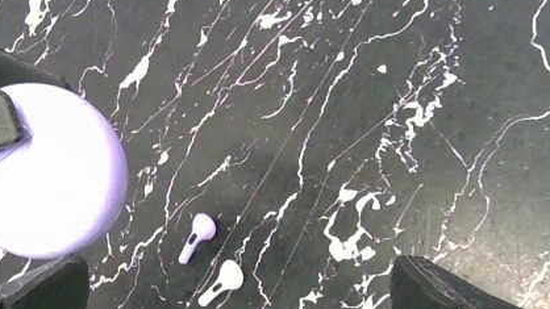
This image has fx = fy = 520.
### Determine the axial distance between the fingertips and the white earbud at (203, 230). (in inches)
roughly 3.9 inches

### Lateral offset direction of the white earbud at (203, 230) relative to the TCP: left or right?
left

